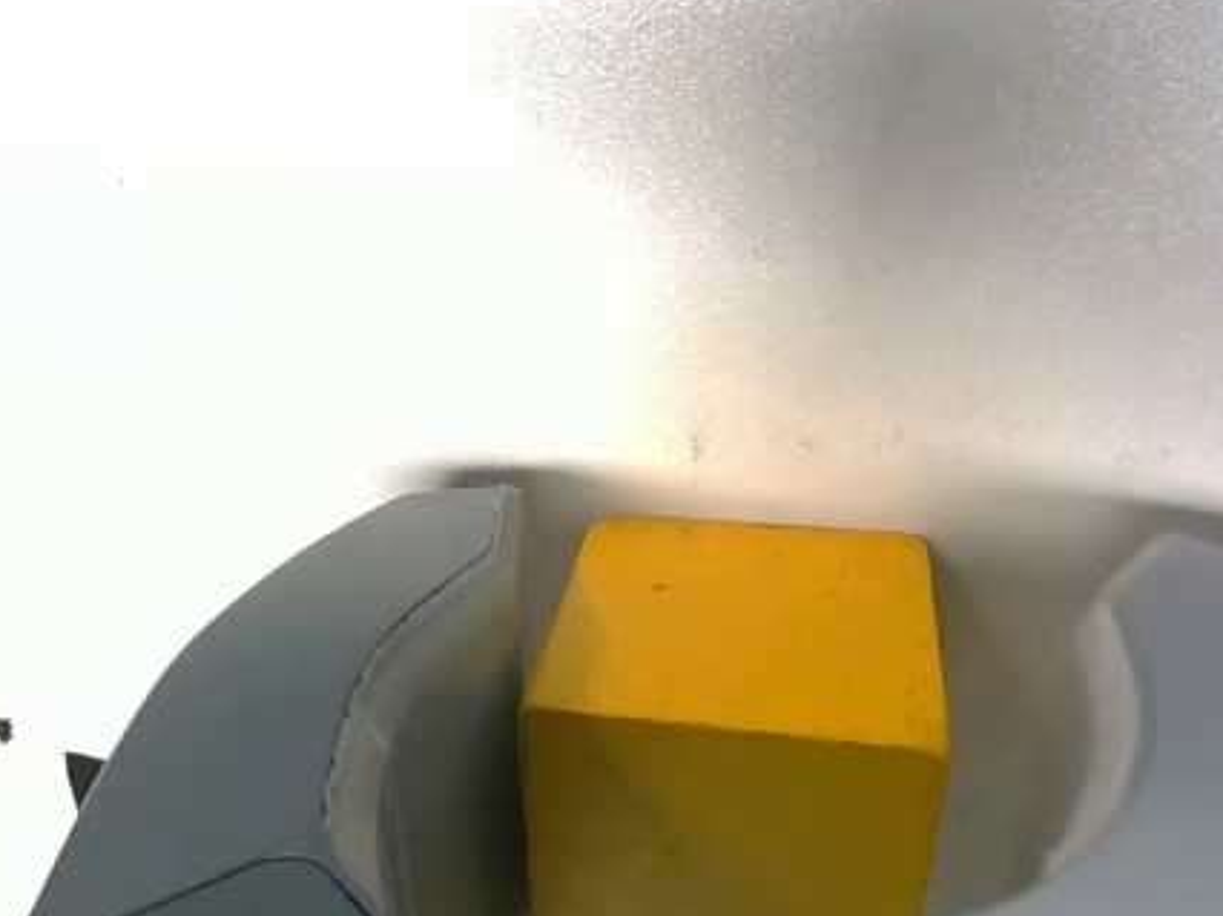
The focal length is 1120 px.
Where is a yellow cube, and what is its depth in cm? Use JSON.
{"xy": [742, 736], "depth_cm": 10.5}
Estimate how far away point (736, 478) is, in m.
0.134
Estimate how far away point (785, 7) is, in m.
0.106
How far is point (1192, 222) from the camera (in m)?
0.107
